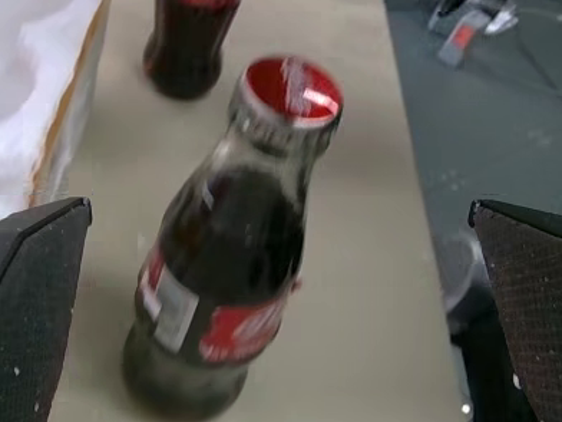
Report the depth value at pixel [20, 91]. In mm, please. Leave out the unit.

227

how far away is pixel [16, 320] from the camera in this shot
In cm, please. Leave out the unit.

6.9

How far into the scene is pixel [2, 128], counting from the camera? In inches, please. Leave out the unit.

7.9

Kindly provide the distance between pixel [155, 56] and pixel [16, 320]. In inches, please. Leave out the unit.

12.5

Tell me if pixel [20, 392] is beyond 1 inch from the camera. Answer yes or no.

yes

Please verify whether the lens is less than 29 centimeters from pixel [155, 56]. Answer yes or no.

no

